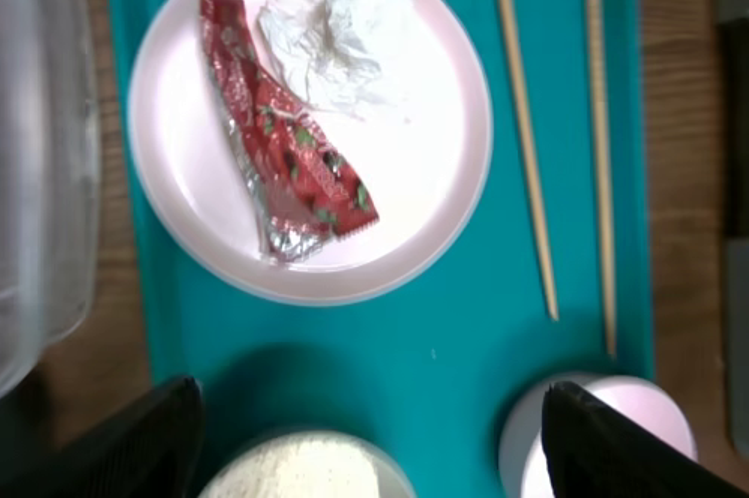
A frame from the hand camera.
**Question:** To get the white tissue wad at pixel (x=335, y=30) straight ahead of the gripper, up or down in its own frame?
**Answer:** up

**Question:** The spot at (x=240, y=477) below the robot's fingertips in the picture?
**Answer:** yes

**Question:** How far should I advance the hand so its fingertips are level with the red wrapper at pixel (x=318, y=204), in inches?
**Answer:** 6.4 inches

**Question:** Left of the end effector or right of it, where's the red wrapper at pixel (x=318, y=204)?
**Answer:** left

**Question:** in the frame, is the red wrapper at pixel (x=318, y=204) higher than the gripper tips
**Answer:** yes

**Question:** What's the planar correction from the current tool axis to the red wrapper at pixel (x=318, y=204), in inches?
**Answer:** 1.1 inches left; 1.1 inches down

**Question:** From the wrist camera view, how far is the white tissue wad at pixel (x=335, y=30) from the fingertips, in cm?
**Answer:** 19.0 centimeters

